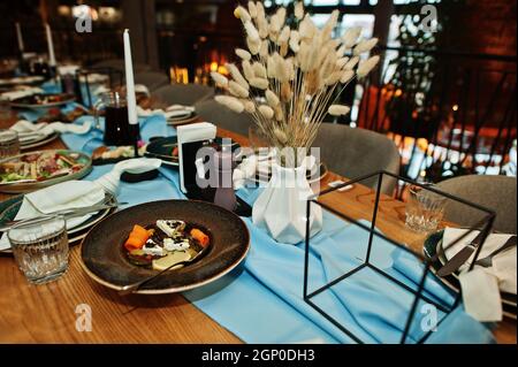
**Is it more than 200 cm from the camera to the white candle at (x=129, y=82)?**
no

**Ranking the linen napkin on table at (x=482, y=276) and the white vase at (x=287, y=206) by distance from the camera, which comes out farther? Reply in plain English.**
The white vase.

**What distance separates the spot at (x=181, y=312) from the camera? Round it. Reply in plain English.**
The camera is 84 cm from the spot at (x=181, y=312).

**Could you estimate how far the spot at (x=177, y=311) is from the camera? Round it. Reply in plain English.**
84 cm, roughly.

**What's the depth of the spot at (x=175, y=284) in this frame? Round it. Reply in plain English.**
Maybe 82 cm.

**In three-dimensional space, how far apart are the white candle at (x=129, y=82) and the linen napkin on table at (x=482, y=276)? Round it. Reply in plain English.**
I'd say 93 cm.

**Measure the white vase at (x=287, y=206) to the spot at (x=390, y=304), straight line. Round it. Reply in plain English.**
27 cm

